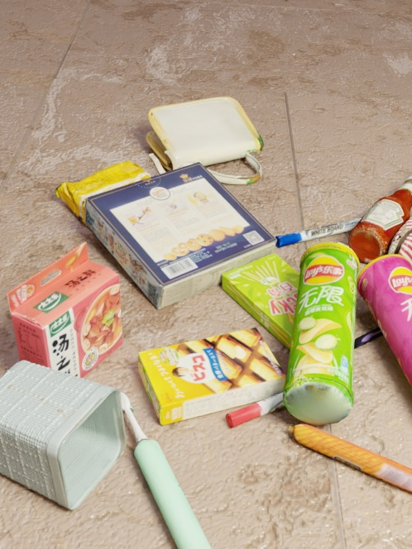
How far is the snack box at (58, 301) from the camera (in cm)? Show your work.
Opposite edges: (81, 243), (81, 376)
Real size parallel to the image plane ≈ 13.9 cm
Size in pixels = 376 − 243 = 133 px
Focal length ≈ 760 px
Distance = focal length × real size / size in pixels = 760 × 13.9 / 133 = 79.4 cm
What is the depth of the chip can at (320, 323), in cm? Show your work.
Opposite edges: (323, 242), (318, 425)
Real size parallel to the image plane ≈ 19.9 cm
Size in pixels = √((323 − 318)² + (425 − 242)²) = 183 px
Distance = focal length × real size / size in pixels = 760 × 19.9 / 183 = 82.6 cm
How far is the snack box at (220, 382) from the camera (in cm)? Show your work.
Opposite edges: (145, 389), (275, 357)
Real size parallel to the image plane ≈ 14.5 cm
Size in pixels = √((275 − 145)² + (389 − 357)²) = 134 px
Distance = focal length × real size / size in pixels = 760 × 14.5 / 134 = 82.2 cm
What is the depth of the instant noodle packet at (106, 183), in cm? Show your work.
Opposite edges: (71, 211), (138, 164)
Real size parallel to the image plane ≈ 11.6 cm
Size in pixels = √((138 − 71)² + (211 − 164)²) = 82 px
Distance = focal length × real size / size in pixels = 760 × 11.6 / 82 = 107.5 cm
